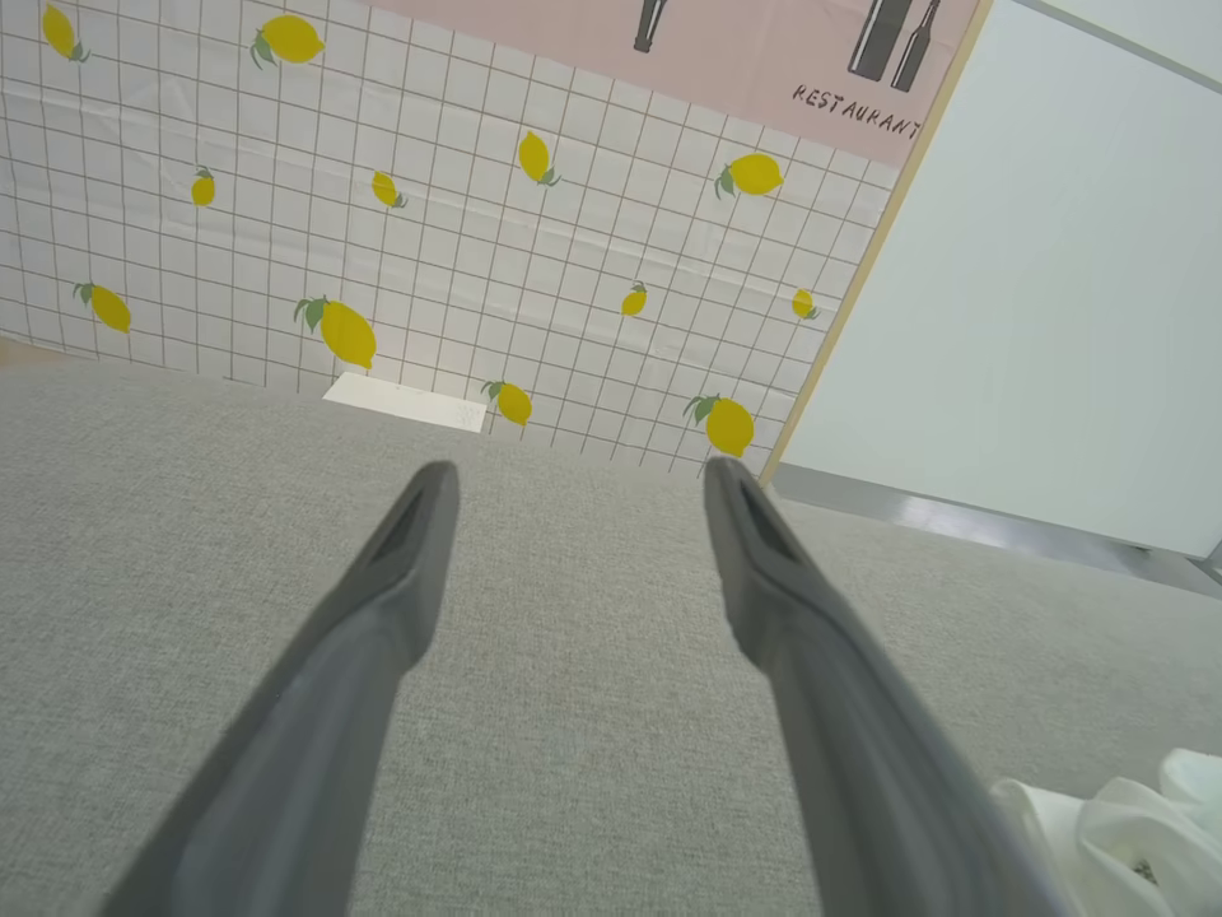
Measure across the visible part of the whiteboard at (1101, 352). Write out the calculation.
True size ≈ 74.2 cm
Opposite edges: (1025, 516), (1221, 97)
Size in the image = √((1221 - 1025)² + (516 - 97)²) = 463 px
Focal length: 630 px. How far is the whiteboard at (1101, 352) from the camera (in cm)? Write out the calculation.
Depth = focal length × true size / size in the image = 630 × 74.2 / 463 = 101.0 cm
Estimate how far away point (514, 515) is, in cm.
34.4
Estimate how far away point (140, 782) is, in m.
0.182
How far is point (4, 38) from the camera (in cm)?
69.9
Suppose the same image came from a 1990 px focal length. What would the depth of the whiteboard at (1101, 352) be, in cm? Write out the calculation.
Depth = focal length × true size / size in the image = 1990 × 74.2 / 463 = 318.9 cm
